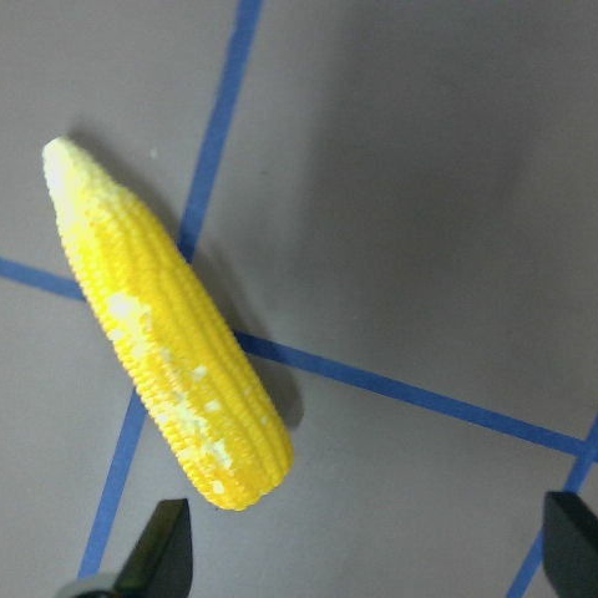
(1) how much do i slide the jaws over and up or down so they're lined up on the corn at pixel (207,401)
Solution: Left: 0.062 m / up: 0.002 m.
(2) How far is the corn in front of your fingers, counting only the direction they point?
Solution: 0.096 m.
